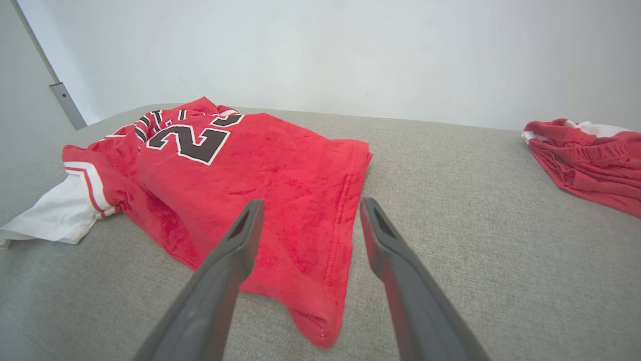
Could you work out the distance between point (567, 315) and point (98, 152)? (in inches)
19.1 in
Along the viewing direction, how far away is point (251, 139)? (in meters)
0.247 m
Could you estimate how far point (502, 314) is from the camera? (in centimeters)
15.9 cm
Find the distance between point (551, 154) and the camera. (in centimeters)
28.8 cm
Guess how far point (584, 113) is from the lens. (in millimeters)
474 mm
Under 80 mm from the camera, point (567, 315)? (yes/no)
No
